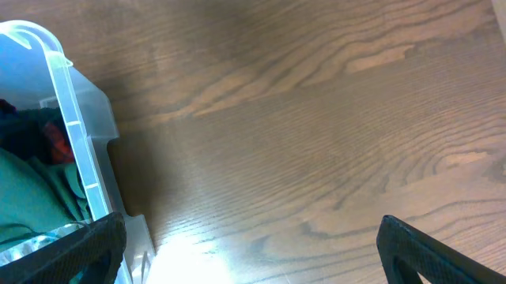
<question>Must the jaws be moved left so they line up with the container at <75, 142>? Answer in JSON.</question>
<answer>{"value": true}</answer>
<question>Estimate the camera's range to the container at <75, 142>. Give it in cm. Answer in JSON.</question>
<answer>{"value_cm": 19.9}</answer>
